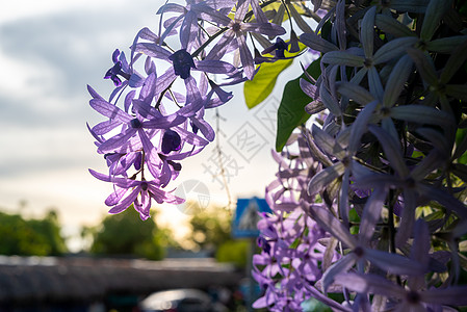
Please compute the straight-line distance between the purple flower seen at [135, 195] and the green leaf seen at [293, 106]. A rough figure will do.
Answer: 105mm.
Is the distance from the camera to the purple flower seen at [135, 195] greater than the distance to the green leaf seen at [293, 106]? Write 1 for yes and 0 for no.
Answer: 0
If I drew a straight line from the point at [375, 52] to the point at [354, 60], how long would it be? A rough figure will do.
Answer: 10mm.
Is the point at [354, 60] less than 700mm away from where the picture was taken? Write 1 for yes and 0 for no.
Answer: 1
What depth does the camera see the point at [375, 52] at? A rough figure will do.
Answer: 314mm.
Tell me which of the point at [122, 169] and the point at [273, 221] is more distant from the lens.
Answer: The point at [273, 221].
